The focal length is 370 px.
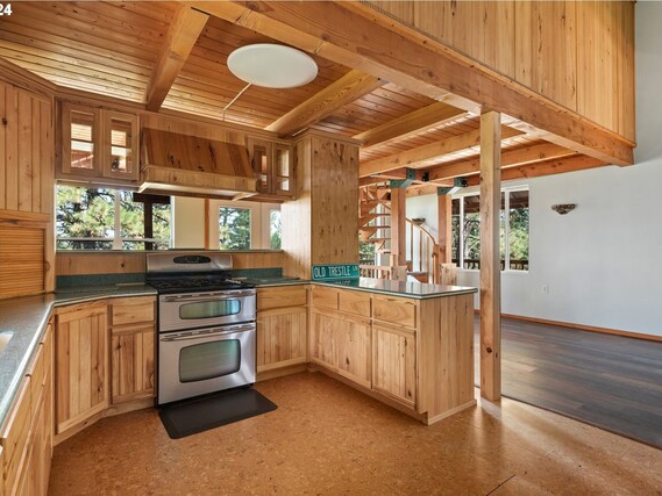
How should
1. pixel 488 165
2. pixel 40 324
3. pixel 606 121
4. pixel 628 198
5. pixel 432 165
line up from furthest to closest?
1. pixel 432 165
2. pixel 628 198
3. pixel 606 121
4. pixel 488 165
5. pixel 40 324

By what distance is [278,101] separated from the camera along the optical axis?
3.40m

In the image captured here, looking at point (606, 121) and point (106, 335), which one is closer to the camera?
point (106, 335)

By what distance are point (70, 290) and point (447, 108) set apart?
3499 millimetres

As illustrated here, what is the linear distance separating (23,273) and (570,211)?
21.1ft

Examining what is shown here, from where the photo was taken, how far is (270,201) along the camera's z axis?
3993mm

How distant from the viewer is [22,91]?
7.95ft

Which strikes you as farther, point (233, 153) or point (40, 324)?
point (233, 153)

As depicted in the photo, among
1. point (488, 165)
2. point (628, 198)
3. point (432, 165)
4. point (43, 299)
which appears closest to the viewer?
point (43, 299)

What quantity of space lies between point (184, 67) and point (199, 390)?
8.28ft

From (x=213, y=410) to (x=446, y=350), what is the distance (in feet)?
5.85

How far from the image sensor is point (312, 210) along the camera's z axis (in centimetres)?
369

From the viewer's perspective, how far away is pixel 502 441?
90.8 inches

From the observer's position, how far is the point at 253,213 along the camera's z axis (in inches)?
206

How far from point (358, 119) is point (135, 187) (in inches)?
88.4

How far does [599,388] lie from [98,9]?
4.59 m

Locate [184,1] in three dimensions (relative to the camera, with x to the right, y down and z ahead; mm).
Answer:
(-663, -1114, 1663)

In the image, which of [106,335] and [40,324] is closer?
[40,324]

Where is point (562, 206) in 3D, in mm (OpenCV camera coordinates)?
(3455, -625, 5492)

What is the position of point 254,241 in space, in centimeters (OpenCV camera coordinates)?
(-110, -10, 524)

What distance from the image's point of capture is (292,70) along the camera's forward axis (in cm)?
232

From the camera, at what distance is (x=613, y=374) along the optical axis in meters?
3.45

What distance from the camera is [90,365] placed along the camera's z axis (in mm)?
2437
